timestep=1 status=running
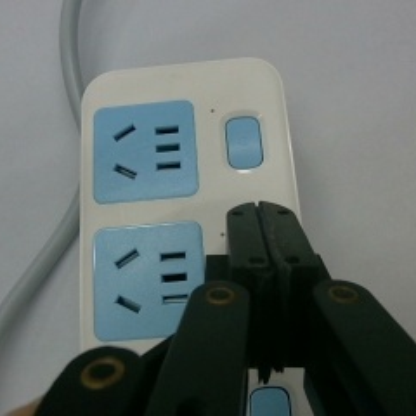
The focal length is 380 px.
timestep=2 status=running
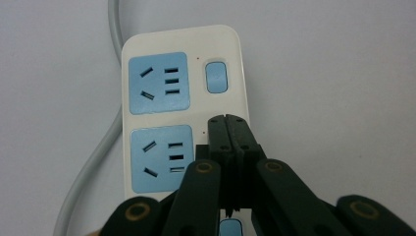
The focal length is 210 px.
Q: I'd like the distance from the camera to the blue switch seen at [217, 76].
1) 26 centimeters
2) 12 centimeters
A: 2
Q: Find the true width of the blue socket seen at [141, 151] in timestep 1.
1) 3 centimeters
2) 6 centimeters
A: 1
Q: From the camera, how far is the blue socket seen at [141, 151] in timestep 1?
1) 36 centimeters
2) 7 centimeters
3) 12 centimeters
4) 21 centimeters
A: 3
